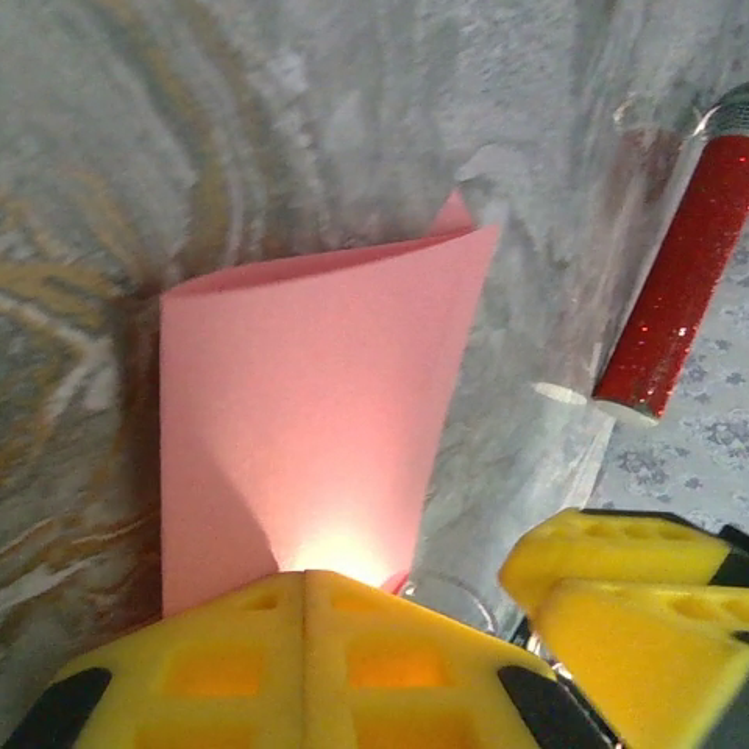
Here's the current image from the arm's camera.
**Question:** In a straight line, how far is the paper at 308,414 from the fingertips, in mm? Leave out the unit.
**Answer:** 29

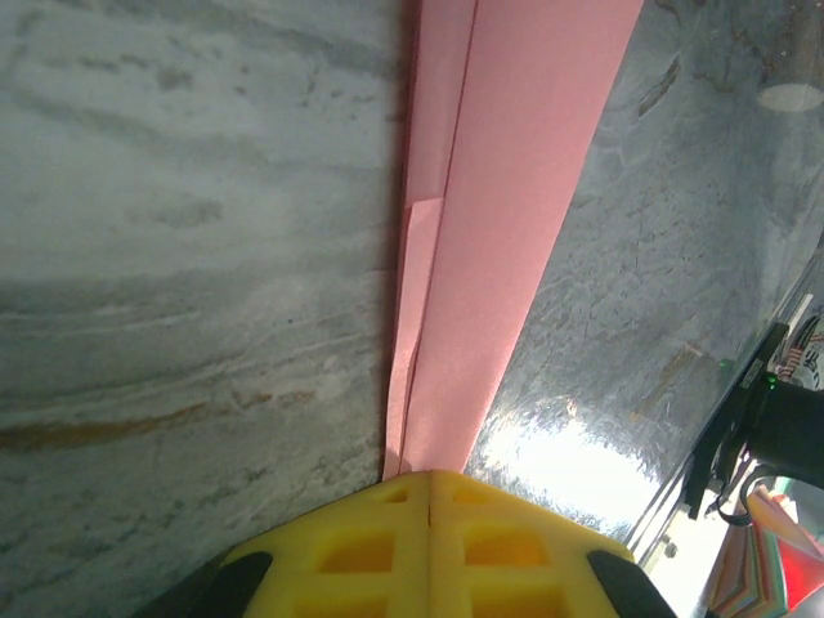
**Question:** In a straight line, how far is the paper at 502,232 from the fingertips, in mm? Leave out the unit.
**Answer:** 50

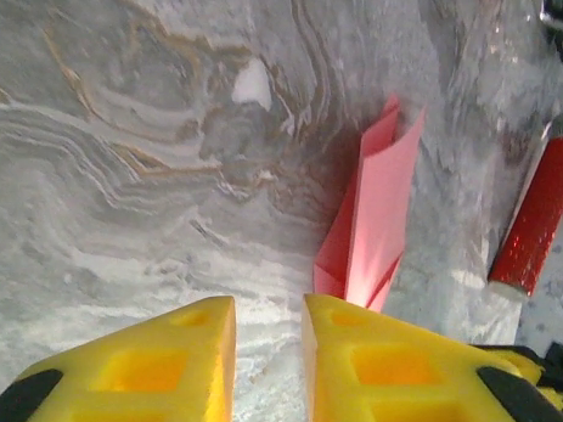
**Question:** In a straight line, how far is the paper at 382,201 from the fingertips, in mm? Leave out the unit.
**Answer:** 166

